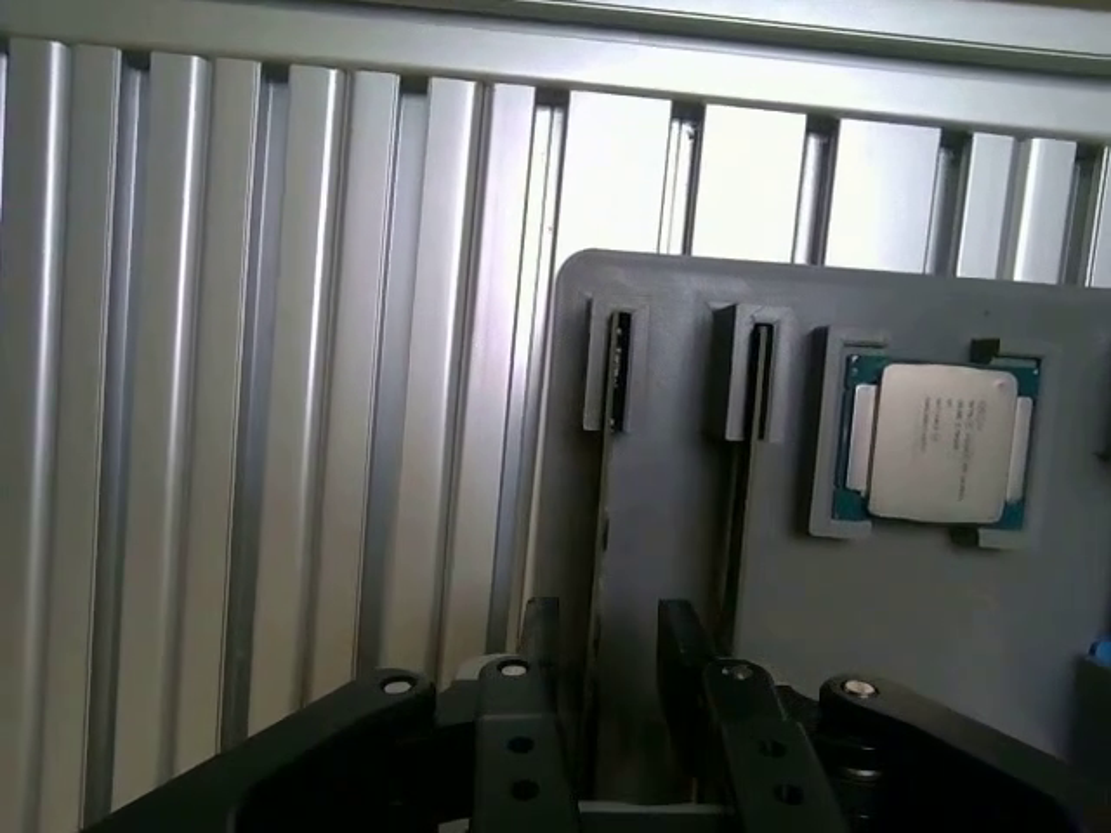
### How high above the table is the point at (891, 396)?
2.3 centimetres

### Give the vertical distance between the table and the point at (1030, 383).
2.1 centimetres

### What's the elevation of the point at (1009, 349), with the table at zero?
2.0 centimetres

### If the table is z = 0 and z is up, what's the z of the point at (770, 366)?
3.1 centimetres

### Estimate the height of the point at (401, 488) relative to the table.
0.0 centimetres

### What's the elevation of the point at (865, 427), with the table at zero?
2.2 centimetres

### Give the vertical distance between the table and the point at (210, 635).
0.0 centimetres

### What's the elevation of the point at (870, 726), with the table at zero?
11.0 centimetres

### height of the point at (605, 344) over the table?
3.0 centimetres

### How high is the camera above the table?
20.4 centimetres

